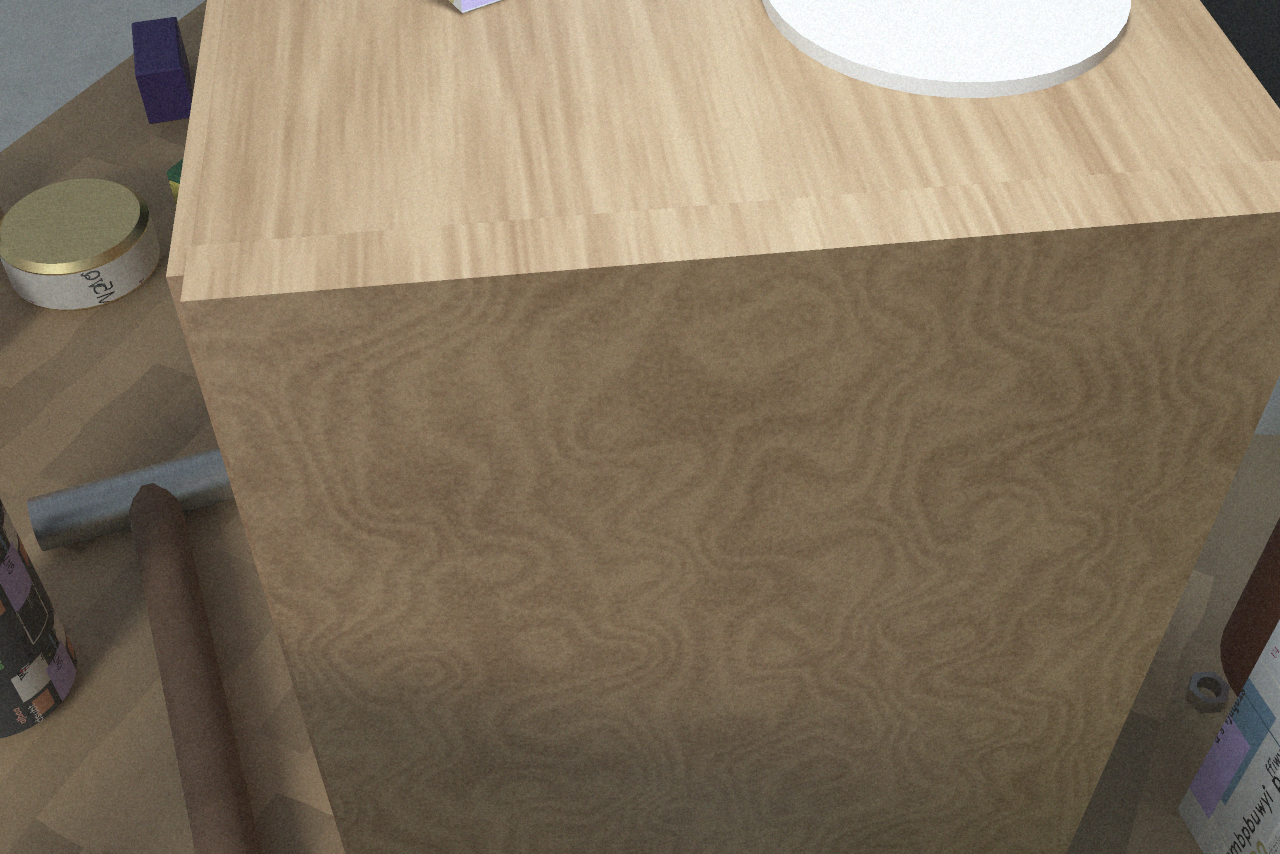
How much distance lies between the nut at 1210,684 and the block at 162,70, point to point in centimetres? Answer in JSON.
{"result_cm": 71.0}
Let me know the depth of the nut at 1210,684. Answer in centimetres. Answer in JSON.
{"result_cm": 65.4}
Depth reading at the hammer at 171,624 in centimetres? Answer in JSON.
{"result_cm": 65.0}
